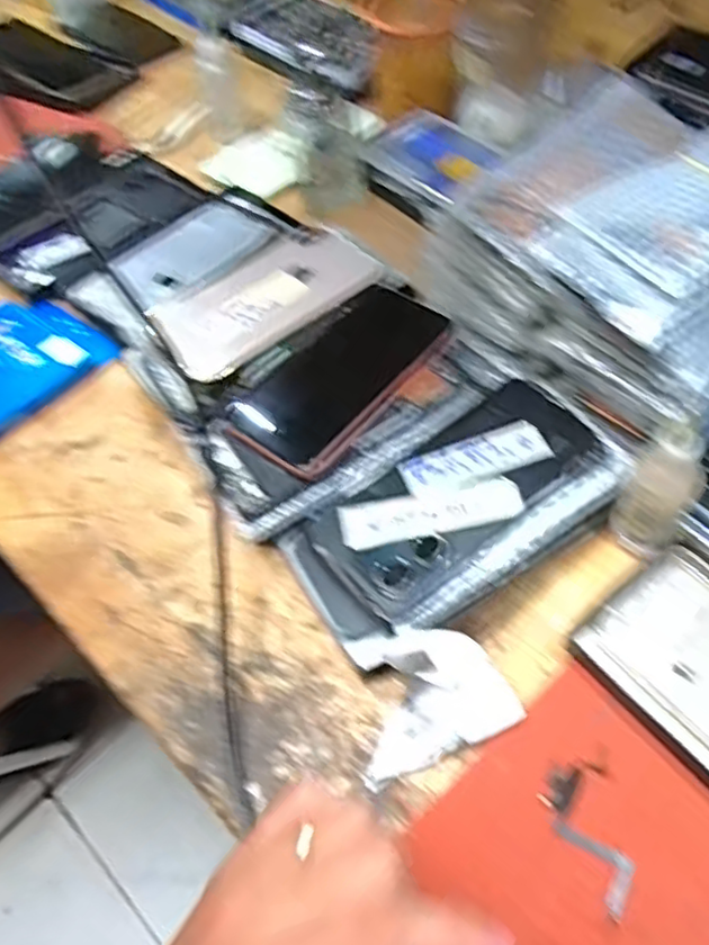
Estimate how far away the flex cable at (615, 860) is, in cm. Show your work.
Edges: (569, 761), (616, 923)
Actual span ~ 7.7 cm
Span in the image = sqrt((616 - 569)**2 + (923 - 761)**2) = 169 px
Focal length ~ 740 px
Depth = focal length * actual span / span in the image = 740 * 7.7 / 169 = 33.7 cm
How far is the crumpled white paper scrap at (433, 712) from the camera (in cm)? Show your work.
Edges: (360, 779), (520, 700)
Actual span ~ 9.0 cm
Span in the image = sqrt((520 - 360)**2 + (779 - 700)**2) = 178 px
Depth = focal length * actual span / span in the image = 740 * 9.0 / 178 = 37.4 cm
